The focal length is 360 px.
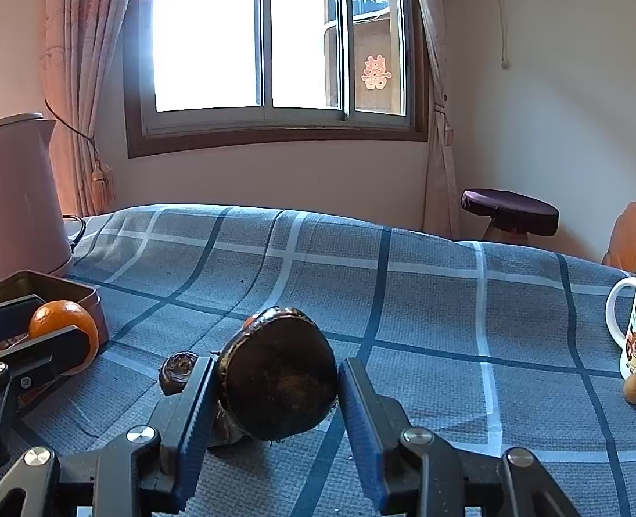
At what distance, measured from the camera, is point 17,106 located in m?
0.741

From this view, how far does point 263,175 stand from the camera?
4.834ft

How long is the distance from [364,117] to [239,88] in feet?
2.562

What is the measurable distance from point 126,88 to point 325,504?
1270 mm

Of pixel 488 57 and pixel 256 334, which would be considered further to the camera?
pixel 488 57

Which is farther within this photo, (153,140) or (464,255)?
(153,140)

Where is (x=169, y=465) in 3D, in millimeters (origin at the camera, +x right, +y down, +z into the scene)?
(-32, 47, 65)

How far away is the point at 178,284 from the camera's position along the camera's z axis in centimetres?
38.5

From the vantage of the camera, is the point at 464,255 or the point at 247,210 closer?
the point at 464,255

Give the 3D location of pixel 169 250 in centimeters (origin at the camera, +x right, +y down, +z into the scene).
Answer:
(-19.0, -1.2, 43.0)

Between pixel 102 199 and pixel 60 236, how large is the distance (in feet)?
2.125

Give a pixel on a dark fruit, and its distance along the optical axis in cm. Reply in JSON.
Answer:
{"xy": [278, 374], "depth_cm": 10.6}

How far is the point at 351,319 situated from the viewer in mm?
330

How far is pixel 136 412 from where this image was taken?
0.661 ft

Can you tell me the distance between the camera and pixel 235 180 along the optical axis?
138.6 centimetres

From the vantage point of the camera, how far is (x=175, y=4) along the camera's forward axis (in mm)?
1059

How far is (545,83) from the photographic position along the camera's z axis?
1.772m

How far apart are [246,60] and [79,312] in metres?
1.528
